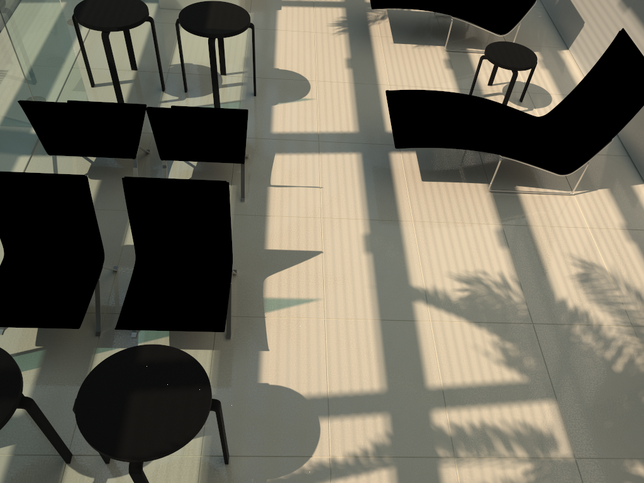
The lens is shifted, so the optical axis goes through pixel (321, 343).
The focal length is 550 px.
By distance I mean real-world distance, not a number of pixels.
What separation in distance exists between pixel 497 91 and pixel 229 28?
3113 millimetres

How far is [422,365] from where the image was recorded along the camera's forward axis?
4.01 meters

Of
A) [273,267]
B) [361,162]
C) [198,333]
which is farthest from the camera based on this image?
[361,162]

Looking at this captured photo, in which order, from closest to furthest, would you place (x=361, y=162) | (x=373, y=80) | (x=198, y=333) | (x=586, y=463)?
(x=586, y=463) < (x=198, y=333) < (x=361, y=162) < (x=373, y=80)

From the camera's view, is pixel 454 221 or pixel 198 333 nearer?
pixel 198 333

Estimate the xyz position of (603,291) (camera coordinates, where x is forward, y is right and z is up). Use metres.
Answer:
(4.58, 2.35, 0.43)

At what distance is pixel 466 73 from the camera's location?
6505 millimetres

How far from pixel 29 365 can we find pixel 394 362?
256 cm

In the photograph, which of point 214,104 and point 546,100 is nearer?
point 214,104

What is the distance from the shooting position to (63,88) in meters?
5.01

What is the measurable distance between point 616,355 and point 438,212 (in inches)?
76.1

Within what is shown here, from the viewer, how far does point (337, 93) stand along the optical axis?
606cm

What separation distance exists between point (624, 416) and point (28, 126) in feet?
18.2

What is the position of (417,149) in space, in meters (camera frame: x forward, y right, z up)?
(5.55, 0.97, 1.96)

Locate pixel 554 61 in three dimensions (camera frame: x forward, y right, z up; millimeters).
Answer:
(6835, 2897, 3510)

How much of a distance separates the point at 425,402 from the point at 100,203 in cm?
324

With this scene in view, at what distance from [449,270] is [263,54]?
12.4 ft

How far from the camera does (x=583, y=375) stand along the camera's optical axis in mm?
4062

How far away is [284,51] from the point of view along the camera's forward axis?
650 centimetres

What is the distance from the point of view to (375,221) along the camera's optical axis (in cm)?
488

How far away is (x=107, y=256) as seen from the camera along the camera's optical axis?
4410mm

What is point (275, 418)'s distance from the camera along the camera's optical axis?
3.67 metres
